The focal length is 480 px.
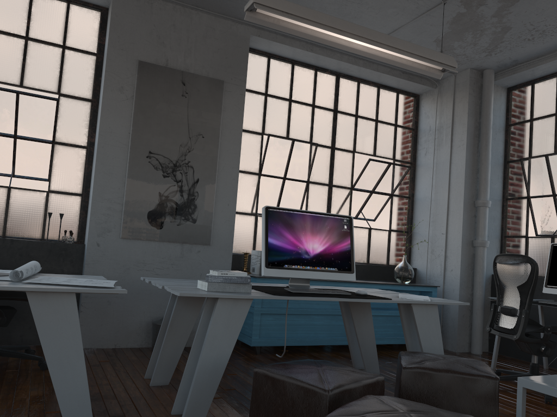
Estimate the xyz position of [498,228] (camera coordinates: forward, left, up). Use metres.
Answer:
(5.73, -2.61, -0.08)

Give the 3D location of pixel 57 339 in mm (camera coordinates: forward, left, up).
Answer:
(2281, 1046, -555)

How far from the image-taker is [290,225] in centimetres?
330

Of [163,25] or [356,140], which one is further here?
[356,140]

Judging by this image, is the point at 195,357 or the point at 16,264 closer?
the point at 195,357

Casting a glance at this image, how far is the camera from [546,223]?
17.7 feet

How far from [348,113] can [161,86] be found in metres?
2.36

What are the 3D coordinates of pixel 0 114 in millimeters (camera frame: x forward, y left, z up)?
(4096, 2363, 911)

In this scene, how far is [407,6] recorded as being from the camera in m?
4.37

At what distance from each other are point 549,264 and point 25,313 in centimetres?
471

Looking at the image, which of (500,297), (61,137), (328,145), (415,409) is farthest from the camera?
(328,145)

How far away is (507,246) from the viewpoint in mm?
5681

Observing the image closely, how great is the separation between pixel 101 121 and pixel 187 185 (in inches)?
37.2

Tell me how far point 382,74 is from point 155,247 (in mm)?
3347

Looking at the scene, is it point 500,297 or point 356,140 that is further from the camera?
point 356,140

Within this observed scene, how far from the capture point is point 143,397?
2955 millimetres

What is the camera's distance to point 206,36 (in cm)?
475

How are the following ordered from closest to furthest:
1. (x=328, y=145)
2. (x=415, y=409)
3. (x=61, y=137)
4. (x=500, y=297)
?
(x=415, y=409), (x=500, y=297), (x=61, y=137), (x=328, y=145)

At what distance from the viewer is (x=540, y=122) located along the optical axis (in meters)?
5.45

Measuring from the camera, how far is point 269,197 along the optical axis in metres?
5.44

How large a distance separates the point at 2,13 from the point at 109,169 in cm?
165

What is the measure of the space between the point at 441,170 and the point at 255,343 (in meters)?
3.14

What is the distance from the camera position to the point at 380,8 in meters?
4.43
